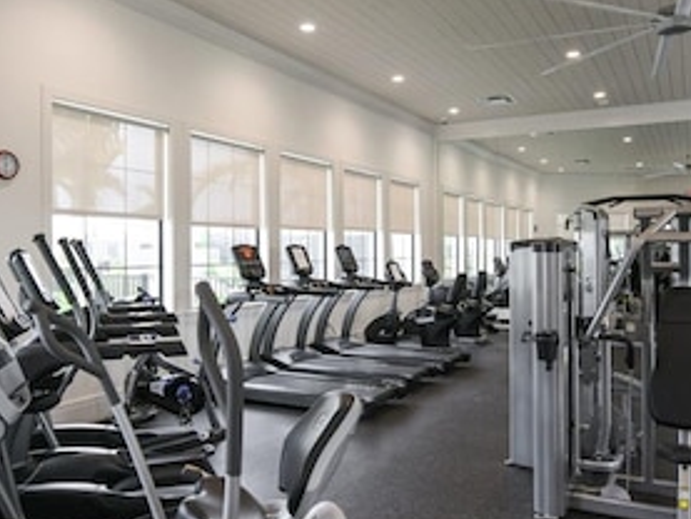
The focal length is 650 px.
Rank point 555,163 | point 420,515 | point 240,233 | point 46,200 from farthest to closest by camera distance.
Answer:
point 555,163 → point 240,233 → point 46,200 → point 420,515

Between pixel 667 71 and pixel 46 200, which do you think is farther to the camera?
pixel 667 71

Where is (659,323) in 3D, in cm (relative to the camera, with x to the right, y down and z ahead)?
(154, 31, 317)

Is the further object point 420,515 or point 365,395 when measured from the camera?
point 365,395

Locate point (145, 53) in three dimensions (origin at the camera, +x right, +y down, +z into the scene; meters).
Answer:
(-1.71, -1.77, 5.58)

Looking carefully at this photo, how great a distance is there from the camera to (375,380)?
19.8 feet

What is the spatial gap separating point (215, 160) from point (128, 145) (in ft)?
3.74

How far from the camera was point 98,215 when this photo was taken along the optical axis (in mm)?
5237

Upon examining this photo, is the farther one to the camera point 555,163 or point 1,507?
point 555,163

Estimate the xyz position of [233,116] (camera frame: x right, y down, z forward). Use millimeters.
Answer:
(-1141, -1470, 6621)

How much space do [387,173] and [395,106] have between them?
3.42 feet

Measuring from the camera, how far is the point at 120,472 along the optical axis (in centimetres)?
305

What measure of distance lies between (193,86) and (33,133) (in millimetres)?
1774

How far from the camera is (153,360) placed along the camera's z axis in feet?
16.4

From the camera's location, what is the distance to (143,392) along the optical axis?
16.3 ft

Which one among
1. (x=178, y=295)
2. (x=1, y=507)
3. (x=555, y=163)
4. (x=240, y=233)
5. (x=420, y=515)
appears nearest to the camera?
(x=1, y=507)

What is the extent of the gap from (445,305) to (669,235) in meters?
5.20

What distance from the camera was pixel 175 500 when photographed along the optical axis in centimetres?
290

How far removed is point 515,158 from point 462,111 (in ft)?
16.9

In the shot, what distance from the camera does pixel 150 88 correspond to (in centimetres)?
562

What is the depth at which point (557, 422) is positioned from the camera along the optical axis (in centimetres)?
323

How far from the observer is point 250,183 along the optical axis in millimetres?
7066

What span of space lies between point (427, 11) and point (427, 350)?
3792mm
